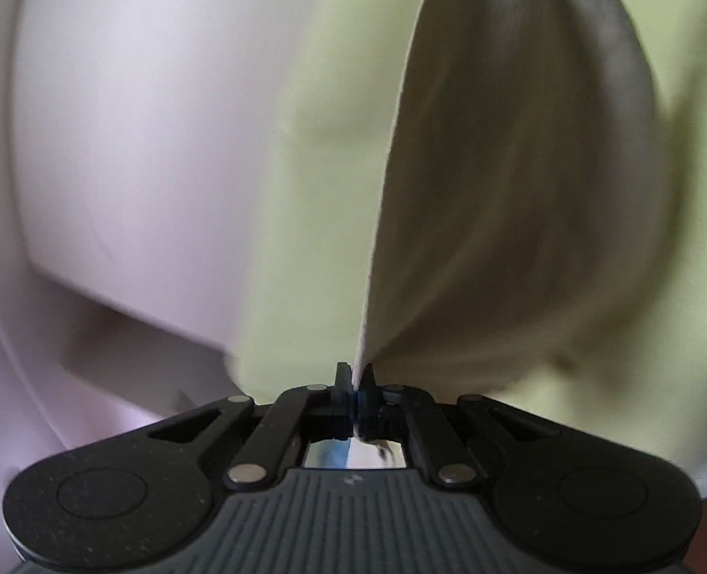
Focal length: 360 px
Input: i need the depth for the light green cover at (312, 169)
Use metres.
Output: The depth is 0.649 m.
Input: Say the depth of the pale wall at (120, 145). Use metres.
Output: 0.884 m or so.
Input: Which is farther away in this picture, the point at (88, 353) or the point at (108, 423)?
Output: That's the point at (108, 423).
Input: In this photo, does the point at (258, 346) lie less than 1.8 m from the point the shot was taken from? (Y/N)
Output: Y.
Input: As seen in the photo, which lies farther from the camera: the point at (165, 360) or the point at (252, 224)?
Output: That would be the point at (165, 360).
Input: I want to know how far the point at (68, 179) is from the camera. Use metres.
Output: The camera is 0.966 m from the point at (68, 179).
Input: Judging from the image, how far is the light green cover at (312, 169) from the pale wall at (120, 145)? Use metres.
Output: Around 0.734 m.
